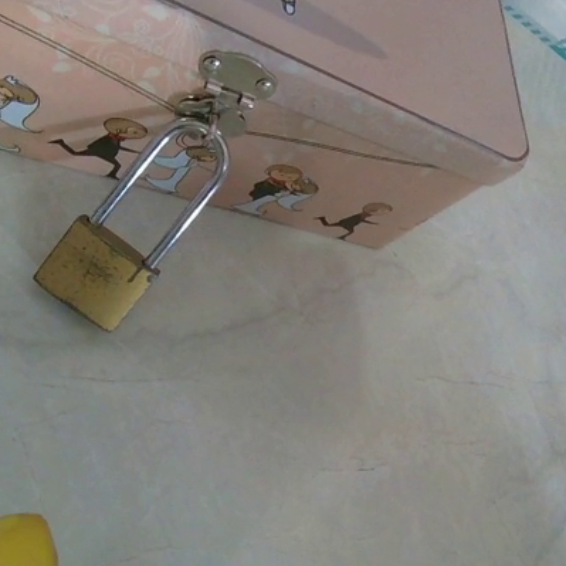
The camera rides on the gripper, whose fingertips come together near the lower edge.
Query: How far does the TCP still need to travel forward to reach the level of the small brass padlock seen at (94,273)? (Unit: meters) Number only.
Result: 0.10
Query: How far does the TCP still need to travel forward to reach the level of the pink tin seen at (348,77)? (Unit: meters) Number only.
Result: 0.12
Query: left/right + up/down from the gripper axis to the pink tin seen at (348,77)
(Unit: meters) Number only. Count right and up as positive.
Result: [0.01, 0.07]
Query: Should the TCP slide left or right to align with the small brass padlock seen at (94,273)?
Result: left
